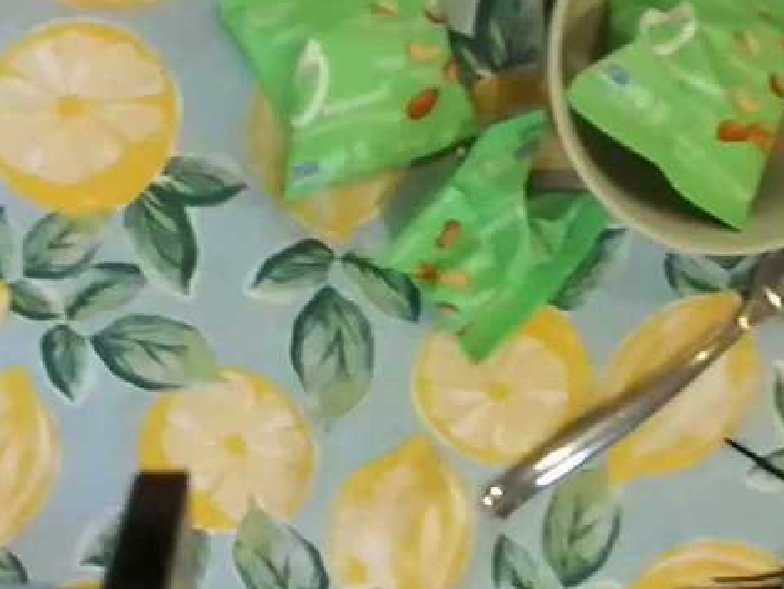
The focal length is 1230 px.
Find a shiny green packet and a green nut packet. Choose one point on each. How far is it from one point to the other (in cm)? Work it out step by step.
Shiny green packet: pixel (331, 12), depth ≈ 46.7 cm
Green nut packet: pixel (717, 24), depth ≈ 46.9 cm
Offset in the image plane ≈ 14.8 cm
Depth offset = 46.9 − 46.7 = 0.2 cm
Total distance = √(offset in the image plane² + depth offset²) = √(14.8² + 0.2²) = 14.8 cm
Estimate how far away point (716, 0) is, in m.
0.471
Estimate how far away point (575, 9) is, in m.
0.475
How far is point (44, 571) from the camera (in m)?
0.543
